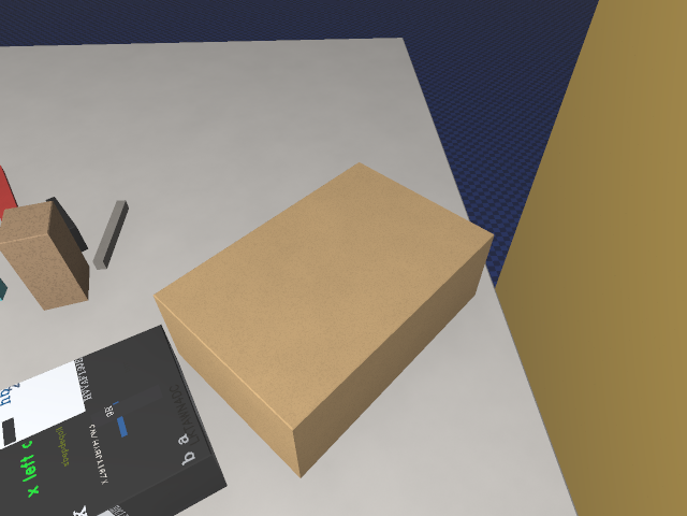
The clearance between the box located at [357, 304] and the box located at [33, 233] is 115 mm.
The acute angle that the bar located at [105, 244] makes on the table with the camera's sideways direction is 86°.
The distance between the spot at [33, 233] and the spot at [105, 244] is 99 mm.
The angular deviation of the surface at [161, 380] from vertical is 90°.
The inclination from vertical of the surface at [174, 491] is 0°.
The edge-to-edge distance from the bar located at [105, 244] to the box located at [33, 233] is 6 mm.
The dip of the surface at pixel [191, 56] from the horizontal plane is 0°.
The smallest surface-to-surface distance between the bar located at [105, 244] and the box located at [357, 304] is 137 mm.
